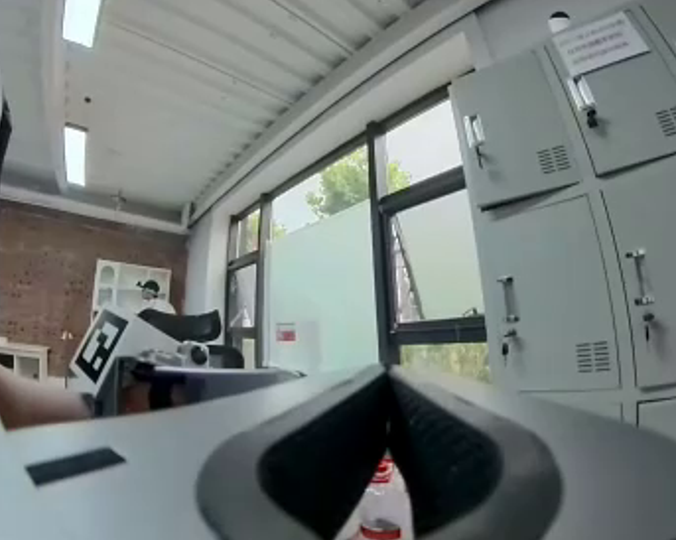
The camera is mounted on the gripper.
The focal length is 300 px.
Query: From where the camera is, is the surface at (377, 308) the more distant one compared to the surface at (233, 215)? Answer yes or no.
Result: No
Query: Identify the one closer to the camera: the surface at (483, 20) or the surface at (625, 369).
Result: surface at (625, 369)
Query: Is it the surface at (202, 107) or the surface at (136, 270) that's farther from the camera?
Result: surface at (136, 270)
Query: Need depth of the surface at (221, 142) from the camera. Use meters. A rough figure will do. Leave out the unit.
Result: 2.8
